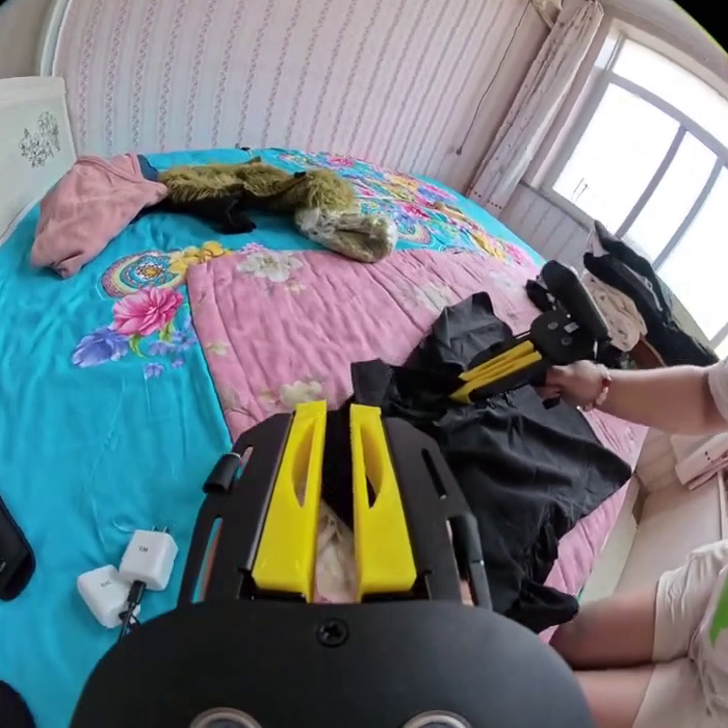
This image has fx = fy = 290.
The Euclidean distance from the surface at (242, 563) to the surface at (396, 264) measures 67 centimeters.
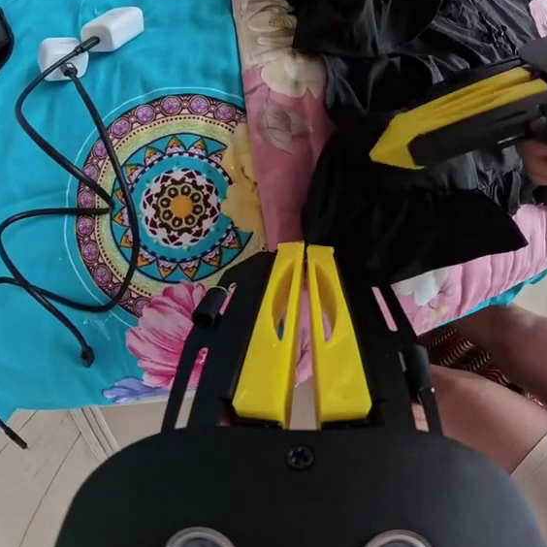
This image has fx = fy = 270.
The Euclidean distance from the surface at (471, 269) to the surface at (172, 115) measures 33 centimeters.
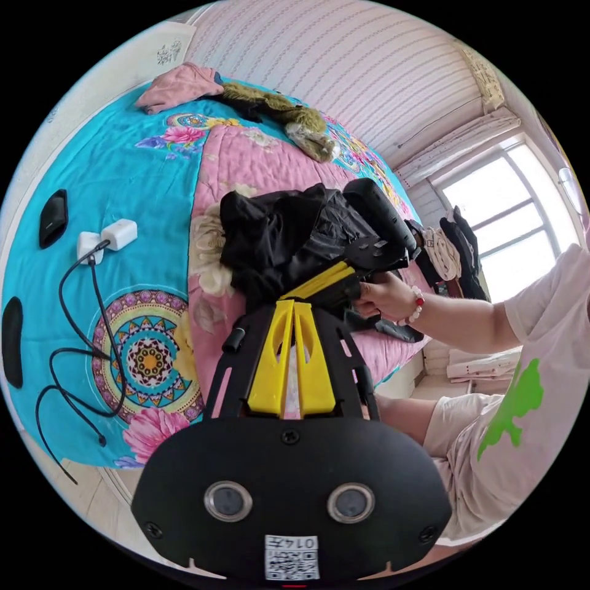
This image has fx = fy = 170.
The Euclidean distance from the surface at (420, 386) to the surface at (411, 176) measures 238 centimeters.
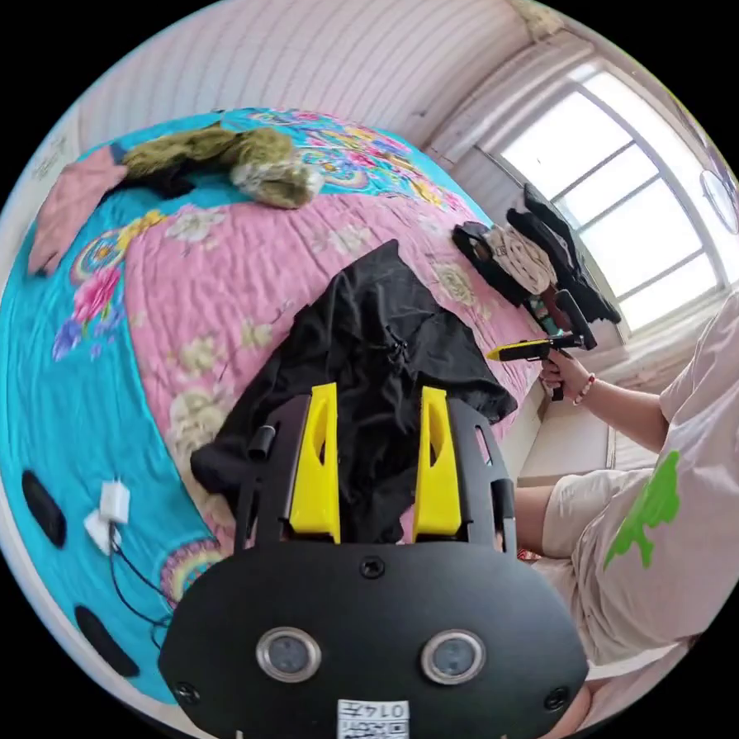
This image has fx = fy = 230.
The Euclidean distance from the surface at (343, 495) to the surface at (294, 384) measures 16 centimeters.
